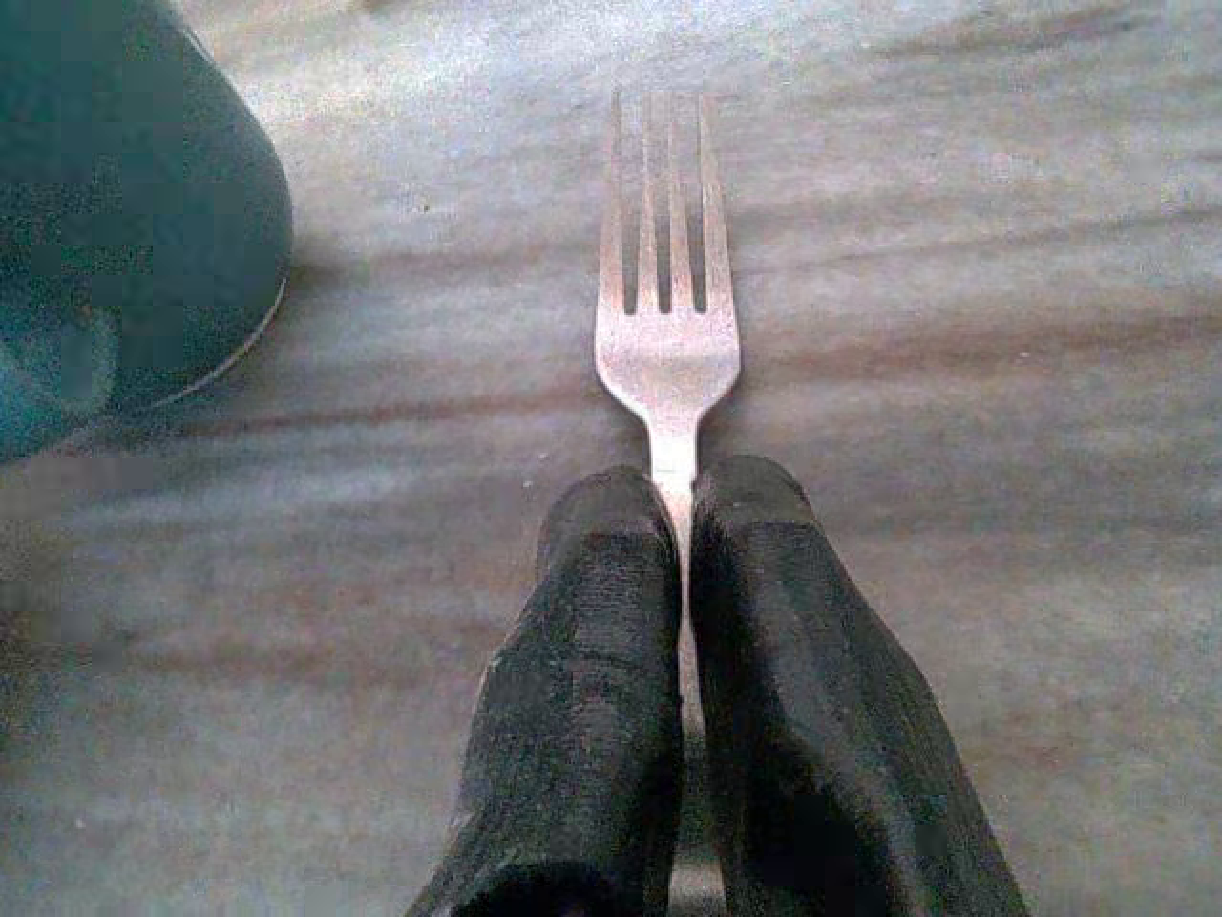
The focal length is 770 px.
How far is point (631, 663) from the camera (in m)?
0.062
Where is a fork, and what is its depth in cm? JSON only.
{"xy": [669, 363], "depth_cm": 12.0}
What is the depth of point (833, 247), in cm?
12.6
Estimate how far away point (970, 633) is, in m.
0.093
